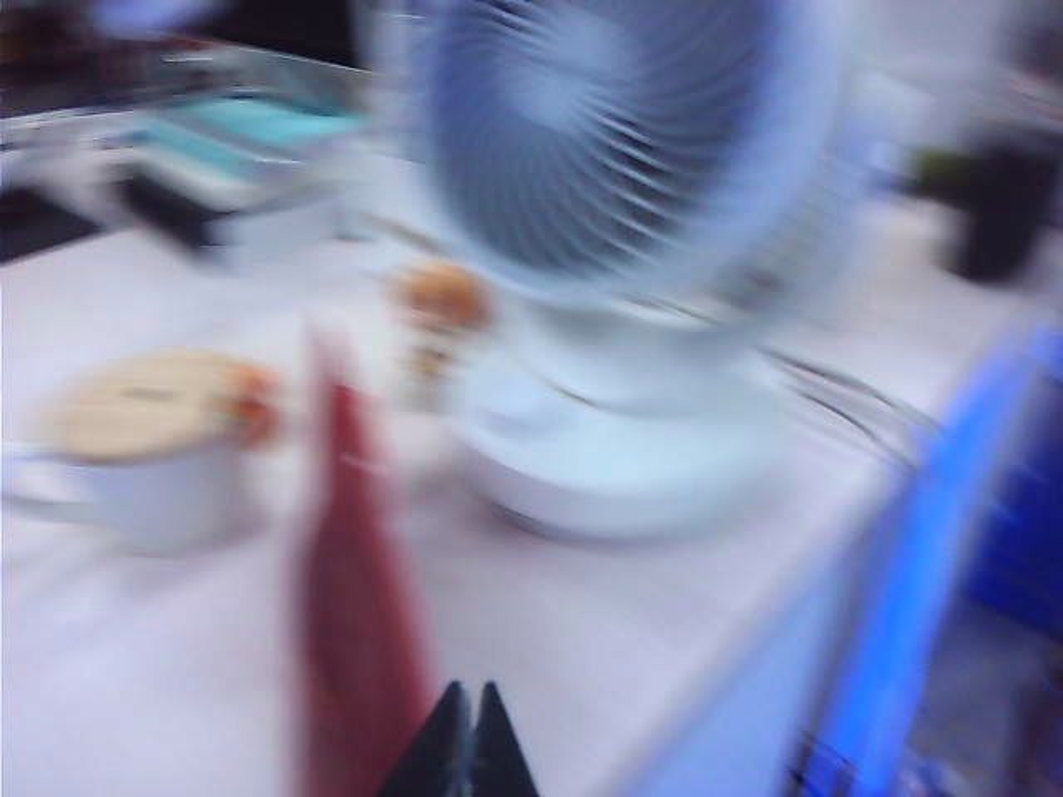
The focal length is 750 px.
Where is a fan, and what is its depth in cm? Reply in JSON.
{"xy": [636, 156], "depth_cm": 30.8}
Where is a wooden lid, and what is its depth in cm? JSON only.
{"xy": [156, 405], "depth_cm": 39.4}
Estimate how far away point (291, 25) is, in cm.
69.3
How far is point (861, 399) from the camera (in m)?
0.523
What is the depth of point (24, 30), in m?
1.445
